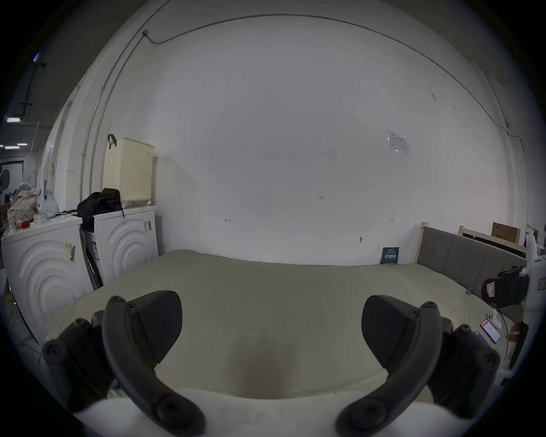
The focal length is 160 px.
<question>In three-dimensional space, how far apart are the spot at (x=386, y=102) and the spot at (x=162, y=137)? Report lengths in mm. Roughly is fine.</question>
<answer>1953</answer>
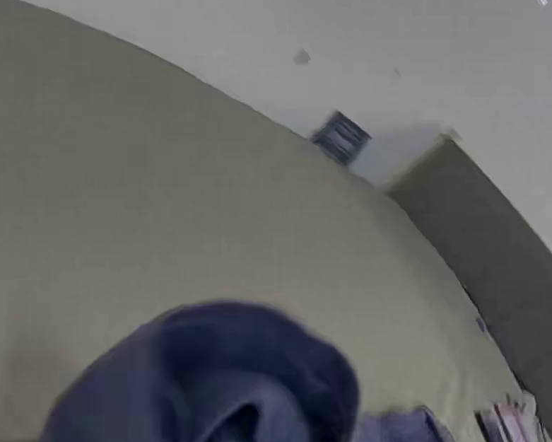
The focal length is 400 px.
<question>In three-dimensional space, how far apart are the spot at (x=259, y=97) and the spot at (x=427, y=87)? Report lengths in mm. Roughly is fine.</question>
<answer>563</answer>
